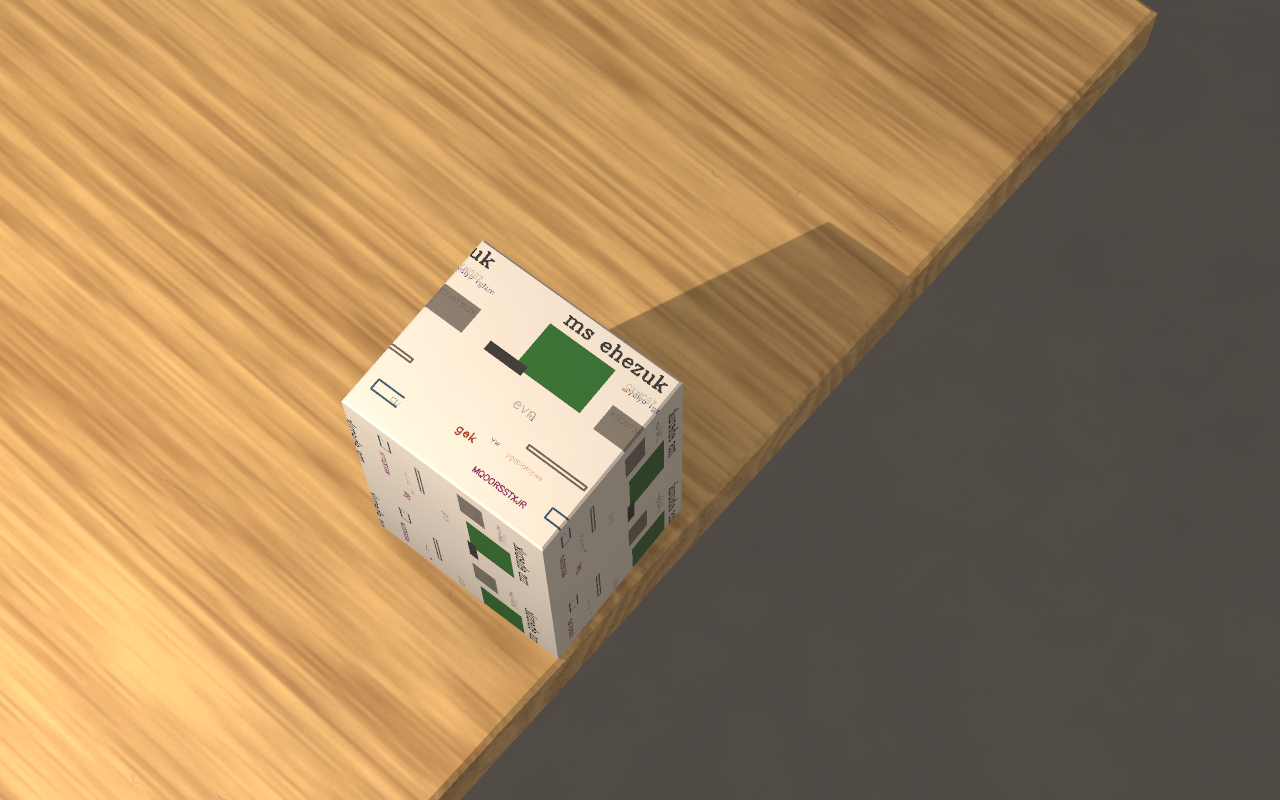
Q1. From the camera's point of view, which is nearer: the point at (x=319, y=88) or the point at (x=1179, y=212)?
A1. From the camera's viewpoint, the closer of the point at (x=319, y=88) and the point at (x=1179, y=212) is the point at (x=319, y=88).

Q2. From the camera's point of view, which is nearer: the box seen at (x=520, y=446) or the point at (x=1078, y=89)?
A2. From the camera's viewpoint, the closer of the box seen at (x=520, y=446) and the point at (x=1078, y=89) is the box seen at (x=520, y=446).

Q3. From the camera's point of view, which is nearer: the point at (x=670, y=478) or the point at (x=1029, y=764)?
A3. From the camera's viewpoint, the closer of the point at (x=670, y=478) and the point at (x=1029, y=764) is the point at (x=670, y=478).

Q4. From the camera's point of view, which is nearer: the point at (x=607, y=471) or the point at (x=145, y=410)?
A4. From the camera's viewpoint, the closer of the point at (x=607, y=471) and the point at (x=145, y=410) is the point at (x=607, y=471).

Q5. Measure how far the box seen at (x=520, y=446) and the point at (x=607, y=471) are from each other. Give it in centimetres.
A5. The straight-line distance between the box seen at (x=520, y=446) and the point at (x=607, y=471) is 2.7 cm.

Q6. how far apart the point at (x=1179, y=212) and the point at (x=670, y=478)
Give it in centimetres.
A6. Straight-line distance, the point at (x=1179, y=212) to the point at (x=670, y=478): 97.1 cm.

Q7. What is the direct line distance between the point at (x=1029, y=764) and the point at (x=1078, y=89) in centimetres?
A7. Going straight from the point at (x=1029, y=764) to the point at (x=1078, y=89) covers 74.5 cm.

